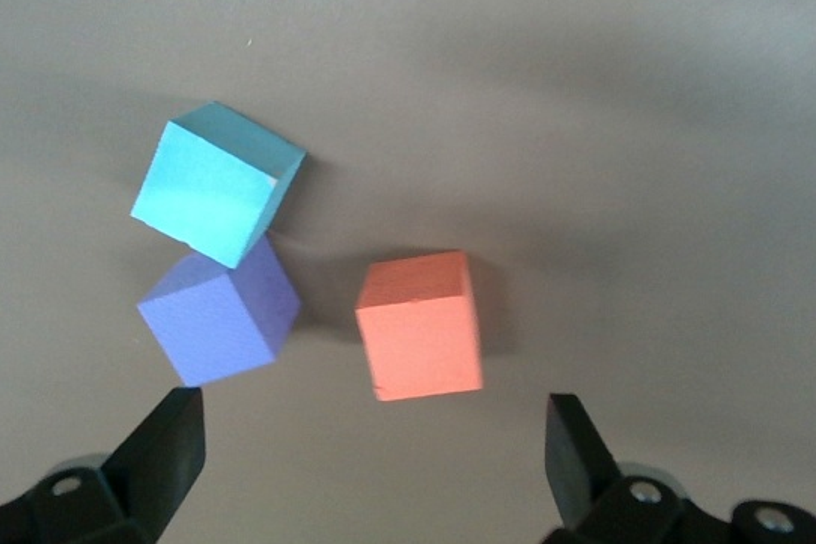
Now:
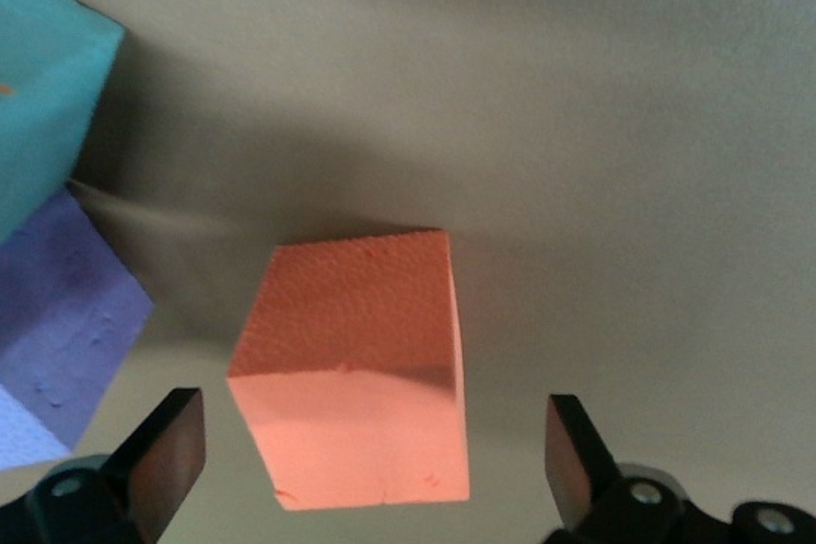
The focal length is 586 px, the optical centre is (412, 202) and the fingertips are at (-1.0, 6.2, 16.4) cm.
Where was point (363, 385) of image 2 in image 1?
[423, 310]
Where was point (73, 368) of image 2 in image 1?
[272, 321]
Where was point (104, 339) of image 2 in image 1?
[282, 313]
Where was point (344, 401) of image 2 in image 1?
[413, 320]
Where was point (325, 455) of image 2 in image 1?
[403, 358]
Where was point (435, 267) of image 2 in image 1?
[457, 264]
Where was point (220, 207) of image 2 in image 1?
[342, 242]
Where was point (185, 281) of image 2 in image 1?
[319, 288]
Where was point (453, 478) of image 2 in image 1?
[469, 373]
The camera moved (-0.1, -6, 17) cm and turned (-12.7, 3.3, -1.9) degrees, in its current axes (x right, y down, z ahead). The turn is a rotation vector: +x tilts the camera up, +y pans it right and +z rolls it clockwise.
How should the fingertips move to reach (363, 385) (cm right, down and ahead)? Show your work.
Same point in image 1: (423, 310)
Lens distortion: small
With the camera's turn undone = (423, 310) rotated by (12.7, -3.3, 1.9) degrees = (388, 179)
Disparity in y = 179 - 385 = -206 px
Pixels from centre = 179 - 202 = -23 px
Depth = (focal length * move down - pixels from centre * move ahead) / disparity = (586 * (-6) - (-23) * 17) / (-206) = (-3516 - (-391)) / (-206) = -3125 / (-206) = 15.2 cm
Right of the camera = (x - centre x) * depth / focal length = (363 - 412) * 15.2 / 586 = -1.3 cm
Down from the camera = (y - centre y) * depth / focal length = (385 - 202) * 15.2 / 586 = 4.7 cm
From the fingertips = (right, down, depth) - fingertips = (-1.3, 4.7, 15.2) - (-1.0, 6.2, 16.4) = (-0.3, -1.5, -1.2) cm
Is that point where the fingertips would close? maybe
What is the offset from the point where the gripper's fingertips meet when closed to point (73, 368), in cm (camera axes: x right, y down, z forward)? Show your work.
Same point in image 1: (272, 321)
Lens distortion: small
With the camera's turn undone = (272, 321) rotated by (12.7, -3.3, 1.9) degrees = (237, 185)
Disparity in y = 185 - 368 = -183 px
Pixels from centre = 185 - 202 = -17 px
Depth = (focal length * move down - pixels from centre * move ahead) / disparity = (586 * (-6) - (-17) * 17) / (-183) = (-3516 - (-289)) / (-183) = -3227 / (-183) = 17.6 cm
Right of the camera ≈ -10.3 cm
Down from the camera ≈ 5.1 cm
From the fingertips = (right, down, depth) - fingertips = (-10.3, 5.1, 17.6) - (-1.0, 6.2, 16.4) = (-9.3, -1.1, 1.2) cm
Is that point where the fingertips would close? no
